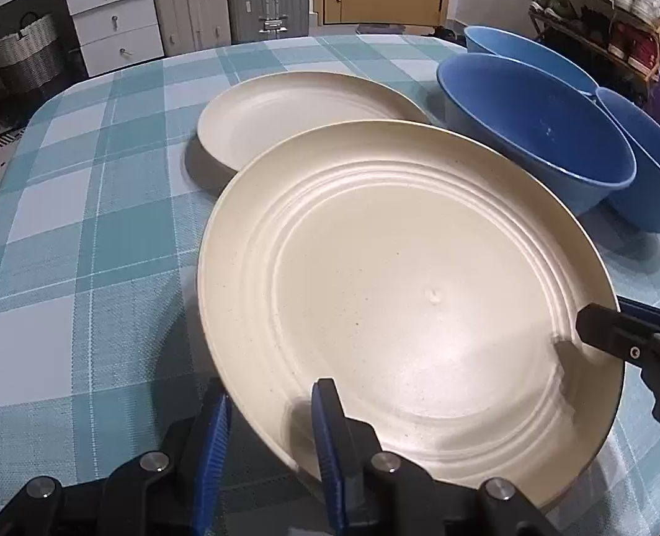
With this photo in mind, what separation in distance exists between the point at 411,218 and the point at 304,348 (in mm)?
99

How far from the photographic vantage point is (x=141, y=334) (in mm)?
228

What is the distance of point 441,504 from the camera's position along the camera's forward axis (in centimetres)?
6.5

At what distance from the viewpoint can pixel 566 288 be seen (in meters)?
0.196

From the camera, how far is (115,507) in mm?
52

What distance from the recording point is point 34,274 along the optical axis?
0.250 meters

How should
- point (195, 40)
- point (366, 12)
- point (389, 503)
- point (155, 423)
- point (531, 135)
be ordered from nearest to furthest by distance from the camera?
point (389, 503) < point (155, 423) < point (531, 135) < point (195, 40) < point (366, 12)

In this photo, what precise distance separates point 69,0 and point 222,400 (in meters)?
2.033

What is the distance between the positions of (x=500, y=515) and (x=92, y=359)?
0.248 meters

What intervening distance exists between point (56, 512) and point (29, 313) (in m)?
0.255

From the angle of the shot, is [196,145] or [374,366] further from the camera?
[196,145]

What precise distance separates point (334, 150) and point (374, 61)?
0.430 meters

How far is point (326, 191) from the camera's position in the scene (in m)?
0.210

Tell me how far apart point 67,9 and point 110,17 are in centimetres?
33.9

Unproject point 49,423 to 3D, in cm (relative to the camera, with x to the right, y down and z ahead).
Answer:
(-17.6, 10.0, 17.9)

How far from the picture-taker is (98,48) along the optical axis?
4.649 ft

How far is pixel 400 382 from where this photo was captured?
0.170 metres

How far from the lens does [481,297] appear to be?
19.8 cm

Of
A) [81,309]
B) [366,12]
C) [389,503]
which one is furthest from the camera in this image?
[366,12]

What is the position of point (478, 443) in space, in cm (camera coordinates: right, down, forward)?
(7.1, 7.9, 15.3)

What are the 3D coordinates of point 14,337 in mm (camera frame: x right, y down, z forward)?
(-238, 51, 212)

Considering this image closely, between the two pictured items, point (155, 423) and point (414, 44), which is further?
point (414, 44)

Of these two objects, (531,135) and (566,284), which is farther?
(531,135)
